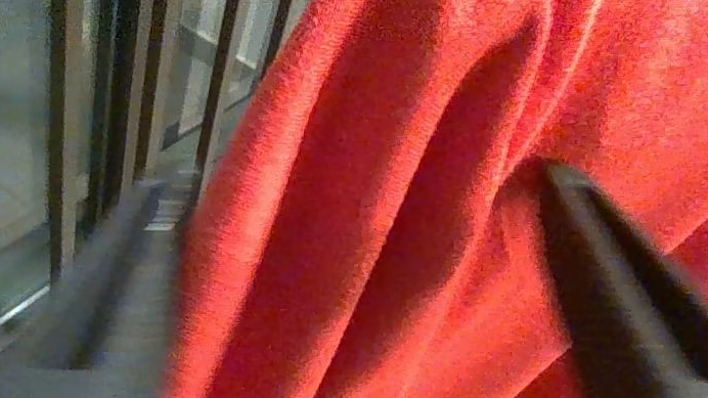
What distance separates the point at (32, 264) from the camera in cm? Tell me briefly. The depth is 75.7 centimetres.
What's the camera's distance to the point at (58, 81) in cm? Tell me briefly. The point at (58, 81) sits about 59.1 centimetres away.
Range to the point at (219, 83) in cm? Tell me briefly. Roughly 83.9 centimetres from the viewpoint.
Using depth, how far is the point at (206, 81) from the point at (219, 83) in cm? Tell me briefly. It's about 1.7 centimetres.
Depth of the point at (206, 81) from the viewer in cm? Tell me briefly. Approximately 83.4 centimetres.
